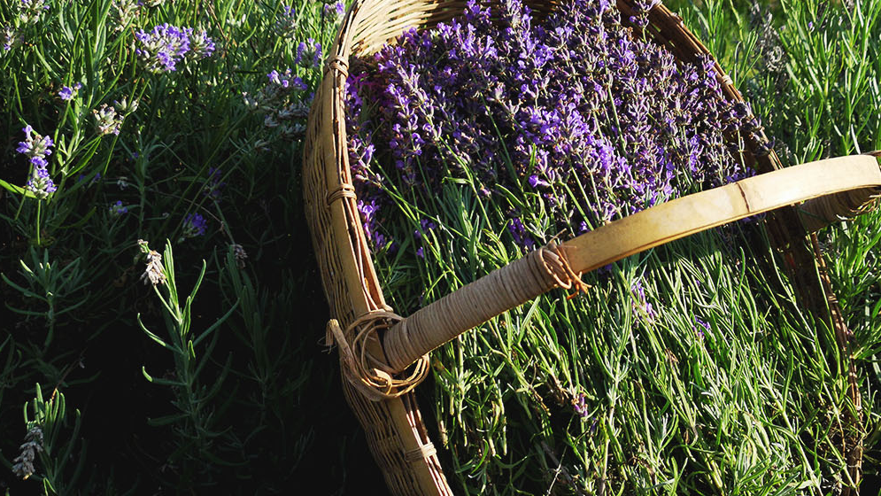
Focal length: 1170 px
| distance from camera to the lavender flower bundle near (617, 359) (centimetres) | 75 |
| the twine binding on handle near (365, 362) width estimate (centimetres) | 6 |
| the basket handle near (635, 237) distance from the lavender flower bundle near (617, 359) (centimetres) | 13 |
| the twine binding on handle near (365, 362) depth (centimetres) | 67 |
